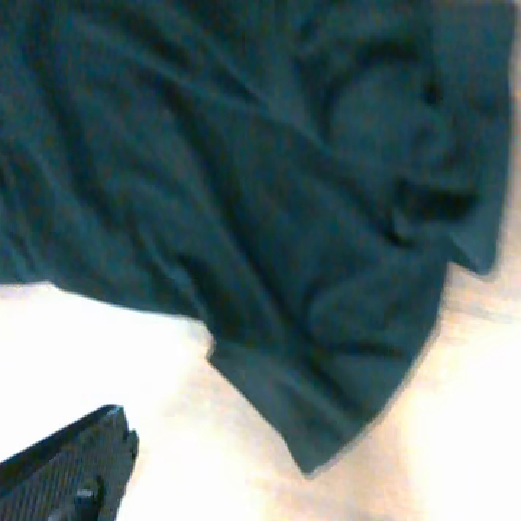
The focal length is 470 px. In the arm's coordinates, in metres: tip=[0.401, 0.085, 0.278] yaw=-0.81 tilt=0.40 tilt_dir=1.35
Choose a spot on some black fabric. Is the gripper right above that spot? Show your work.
Black fabric: at (232, 154)
Going straight down, the gripper lands at: (416, 268)
Offset right in the image ≈ -0.157 m
Offset up in the image ≈ 0.092 m
Image right, in the arm's axes = (cos(yaw), sin(yaw)) = (cos(-0.81), sin(-0.81)) = (0.689, -0.724)
Image up, in the arm's axes = (-sin(yaw), cos(yaw)) = (0.724, 0.689)
Move = offset right * image right + offset up * image up = -0.157 * (0.689, -0.724) + 0.092 * (0.724, 0.689) = (-0.042, 0.177) m
Target = tip + move = (0.401, 0.085) + (-0.042, 0.177) = (0.359, 0.262) m
Distance to move = sqrt((-0.042)^2 + 0.177^2) = 0.182 m
Lined up (within 0.02 m)? 0.182 >= 0.02, so no
